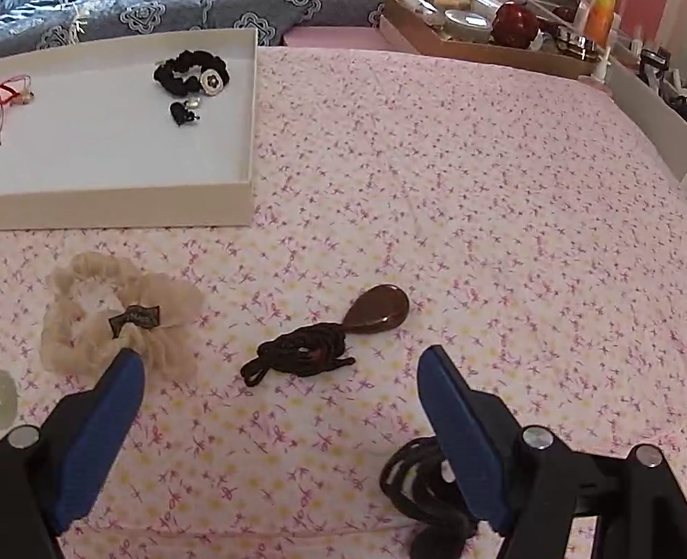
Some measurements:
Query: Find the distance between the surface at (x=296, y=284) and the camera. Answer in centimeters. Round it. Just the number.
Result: 23
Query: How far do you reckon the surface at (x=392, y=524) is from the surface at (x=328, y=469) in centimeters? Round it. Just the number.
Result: 4
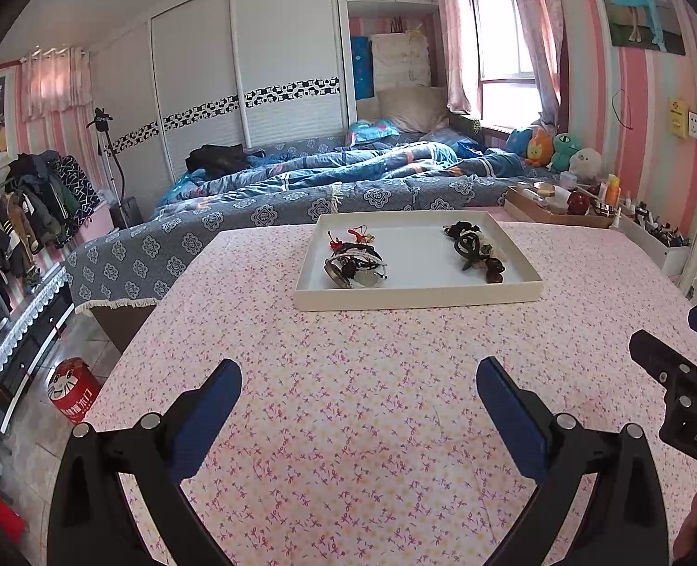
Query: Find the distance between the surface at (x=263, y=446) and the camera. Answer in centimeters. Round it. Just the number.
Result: 22
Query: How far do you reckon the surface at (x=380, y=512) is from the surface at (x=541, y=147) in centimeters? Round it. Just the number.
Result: 157
